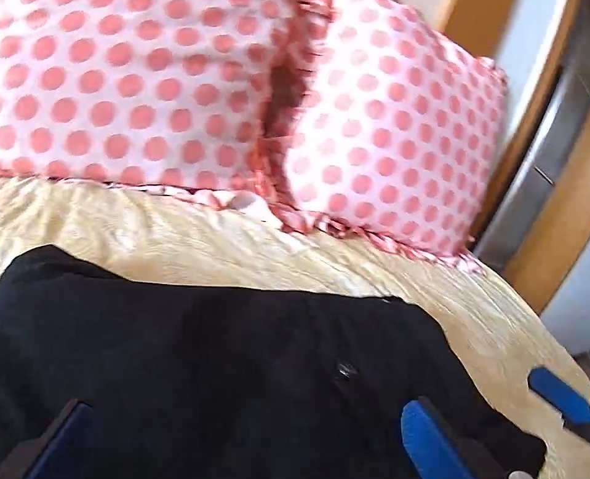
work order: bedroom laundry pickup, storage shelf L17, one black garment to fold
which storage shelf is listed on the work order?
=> shelf L17
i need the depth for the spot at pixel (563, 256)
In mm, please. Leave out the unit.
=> 1471
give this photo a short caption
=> black garment on a bed with polka dot pillows
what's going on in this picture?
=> a black piece of cloth is lying on a pale yellow bedspread, with two pink polka dot pillows behind it and blue-tipped gripper fingers at the bottom edge.
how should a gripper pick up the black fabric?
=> pinch a raised fold gently and lift slowly so it doesn't snag or drag the bedspread along.
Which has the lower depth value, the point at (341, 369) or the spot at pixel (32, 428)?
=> spot at pixel (32, 428)
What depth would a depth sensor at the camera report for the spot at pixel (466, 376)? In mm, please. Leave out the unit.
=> 274
